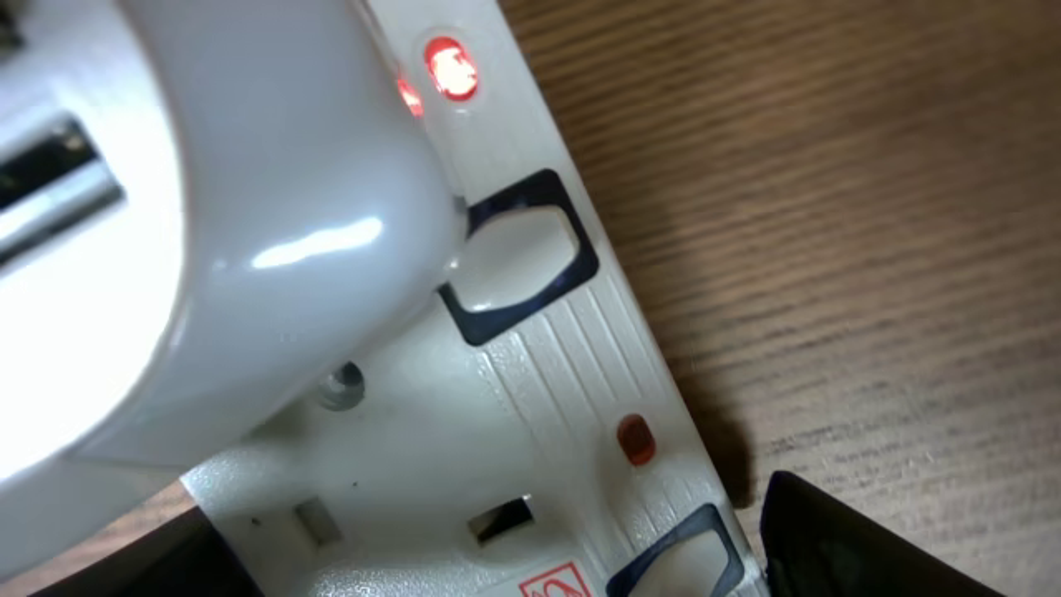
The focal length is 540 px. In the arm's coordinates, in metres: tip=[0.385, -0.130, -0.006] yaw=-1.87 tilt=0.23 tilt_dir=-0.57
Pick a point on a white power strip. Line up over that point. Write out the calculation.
White power strip: pixel (461, 488)
Where the gripper would land: (524, 494)
Gap right in the picture ~ -0.009 m
Gap up in the picture ~ 0.014 m
Picture right, in the arm's axes = (cos(yaw), sin(yaw)) = (cos(-1.87), sin(-1.87)) = (-0.295, -0.956)
Picture up, in the arm's axes = (-sin(yaw), cos(yaw)) = (0.956, -0.295)
Move = gap right * picture right + gap up * picture up = -0.009 * (-0.295, -0.956) + 0.014 * (0.956, -0.295) = (0.016, 0.004) m
Target = tip + move = (0.385, -0.130) + (0.016, 0.004) = (0.401, -0.126) m
Length of the move = sqrt(0.016**2 + 0.004**2) = 0.016 m
Lined up before moving (within 0.02 m)? 0.016 < 0.02, so yes
